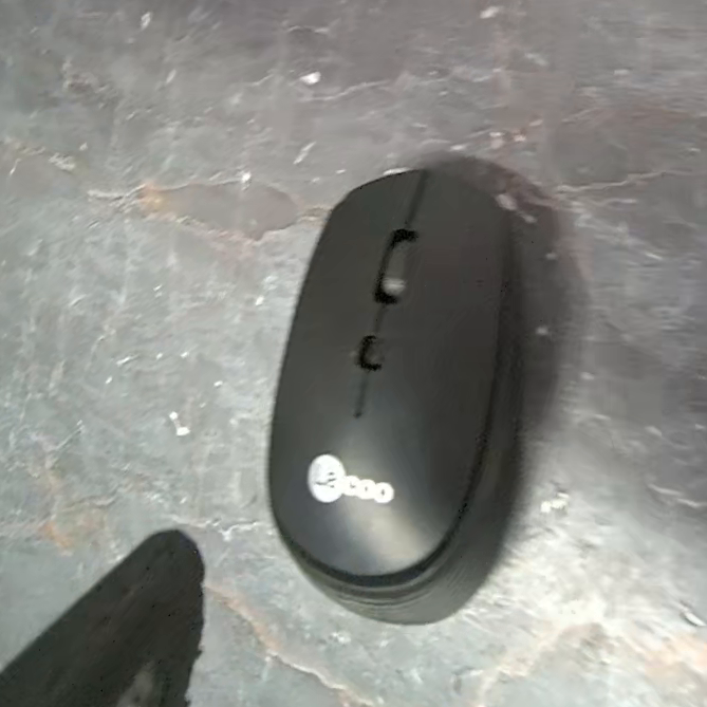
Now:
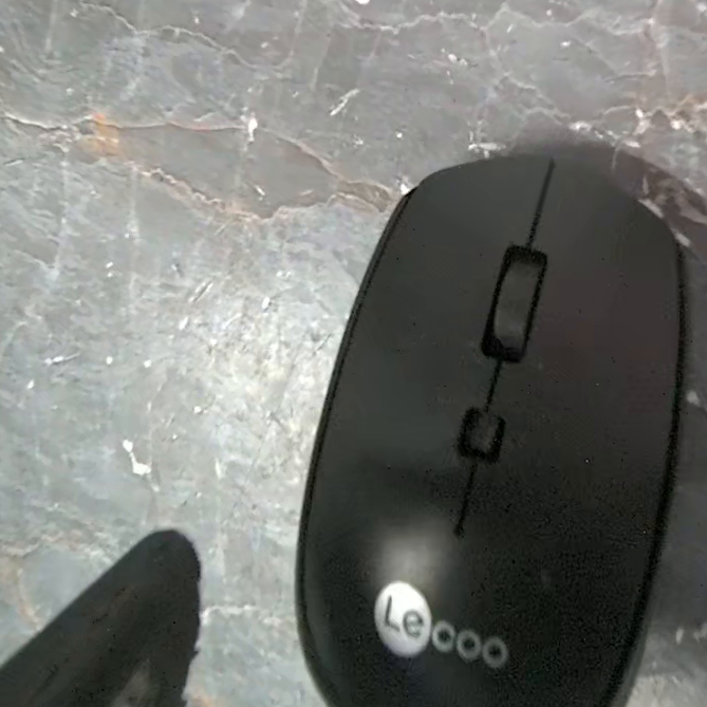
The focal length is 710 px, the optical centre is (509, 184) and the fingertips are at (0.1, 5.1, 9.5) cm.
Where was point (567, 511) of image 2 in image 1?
[428, 391]
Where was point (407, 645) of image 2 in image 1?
[328, 495]
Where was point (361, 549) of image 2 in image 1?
[299, 439]
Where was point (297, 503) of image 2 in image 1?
[271, 430]
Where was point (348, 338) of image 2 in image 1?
[296, 306]
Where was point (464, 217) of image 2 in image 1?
[365, 215]
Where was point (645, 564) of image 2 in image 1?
[483, 421]
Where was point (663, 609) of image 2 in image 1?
[529, 483]
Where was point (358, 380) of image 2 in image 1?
[300, 335]
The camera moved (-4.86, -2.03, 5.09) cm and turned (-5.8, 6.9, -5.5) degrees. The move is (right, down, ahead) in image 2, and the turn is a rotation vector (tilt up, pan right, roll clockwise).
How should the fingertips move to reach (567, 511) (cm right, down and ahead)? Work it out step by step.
Match in image 1: (428, 391)
Lens distortion: small
With the camera's turn undone = (428, 391) rotated by (5.8, -6.9, 5.5) degrees = (327, 306)
Shift in x = 327 − 567 = -240 px
Pixels from centre = 327 − 509 = -182 px
Depth = (focal length × move right − pixels from centre × move ahead) / shift = (710 × (-4.86) − (-182) × 5.09) / (-240) = (-3450.6 − (-926.38)) / (-240) = -2524.22 / (-240) = 10.5 cm
Right of the camera ≈ 0.8 cm
Down from the camera ≈ 4.5 cm
Offset = (right, down, depth) − fingertips = (0.8, 4.5, 10.5) − (0.1, 5.1, 9.5) = (0.7, -0.6, 1.0) cm
Between the fingers? maybe
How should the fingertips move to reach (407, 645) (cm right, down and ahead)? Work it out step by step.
Match in image 1: (328, 495)
Lens distortion: small
With the camera's turn undone = (328, 495) rotated by (5.8, -6.9, 5.5) degrees = (216, 401)
Shift in y = 401 − 645 = -244 px
Pixels from centre = 401 − 184 = 217 px
Depth = (focal length × move down − pixels from centre × move ahead) / shift = (710 × (-2.03) − 217 × 5.09) / (-244) = (-1441.3 − 1104.53) / (-244) = -2545.83 / (-244) = 10.4 cm
Right of the camera ≈ -1.5 cm
Down from the camera ≈ 6.3 cm
Offset = (right, down, depth) − fingertips = (-1.5, 6.3, 10.4) − (0.1, 5.1, 9.5) = (-1.6, 1.2, 0.9) cm
Between the fingers? maybe
